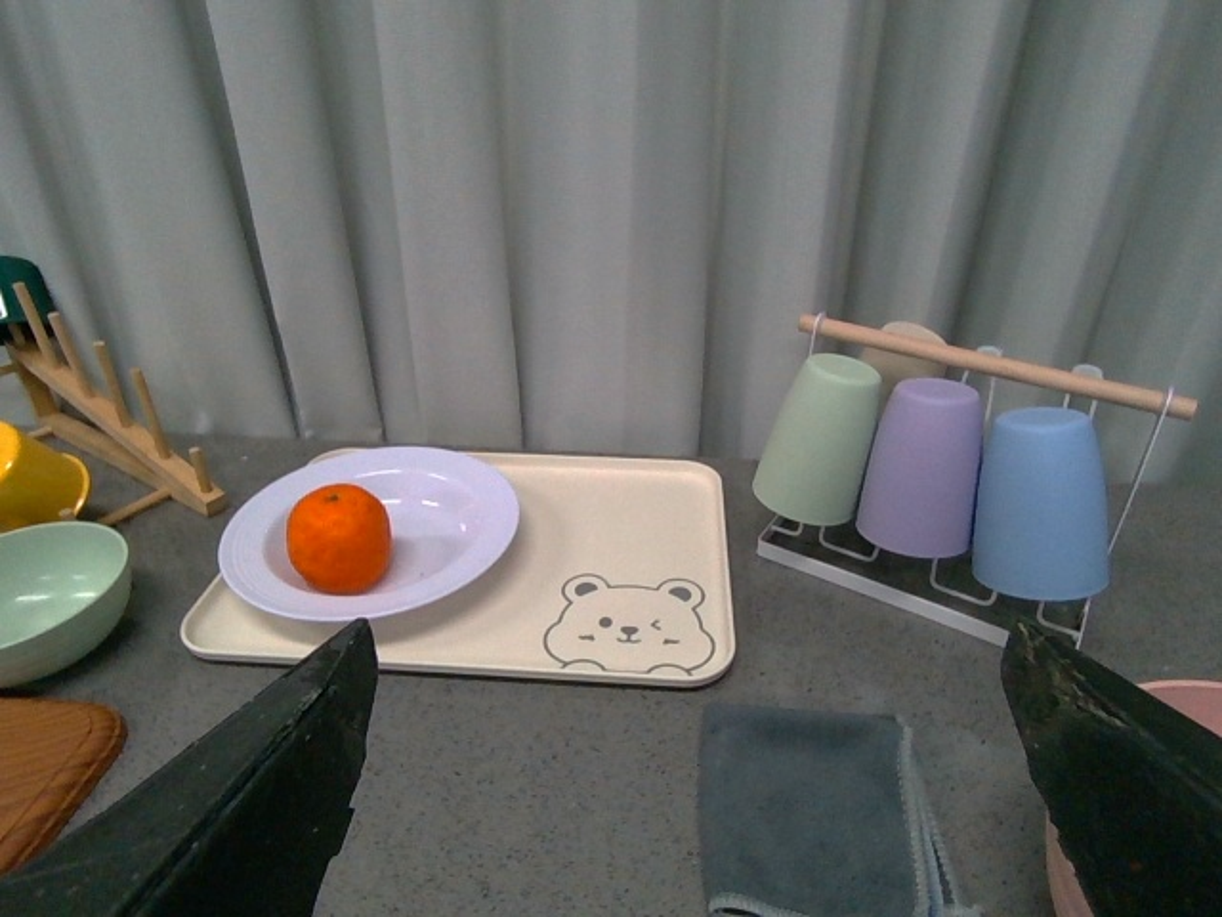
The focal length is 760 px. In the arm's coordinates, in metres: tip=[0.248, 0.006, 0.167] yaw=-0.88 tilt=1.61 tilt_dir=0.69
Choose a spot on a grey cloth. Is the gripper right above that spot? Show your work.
Grey cloth: at (814, 814)
Where the gripper would land: below the image
Gap right in the image ≈ 0.091 m
Gap up in the image ≈ 0.190 m
Image right, in the arm's axes = (cos(yaw), sin(yaw)) = (cos(-0.88), sin(-0.88)) = (0.637, -0.771)
Image up, in the arm's axes = (-sin(yaw), cos(yaw)) = (0.771, 0.637)
Move = gap right × image right + gap up × image up = 0.091 × (0.637, -0.771) + 0.190 × (0.771, 0.637) = (0.204, 0.051) m
Goal = tip + move = (0.248, 0.006) + (0.204, 0.051) = (0.452, 0.057) m
Length of the move = √(0.204² + 0.051²) = 0.210 m
Lined up (within 0.02 m)? 0.210 ≥ 0.02, so no
